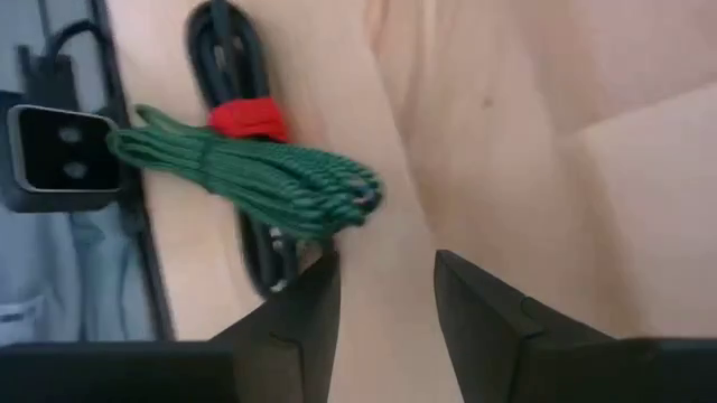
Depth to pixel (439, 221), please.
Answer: 127 mm.
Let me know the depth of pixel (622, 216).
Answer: It's about 102 mm away.
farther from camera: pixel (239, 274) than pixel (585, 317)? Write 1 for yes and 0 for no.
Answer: 1
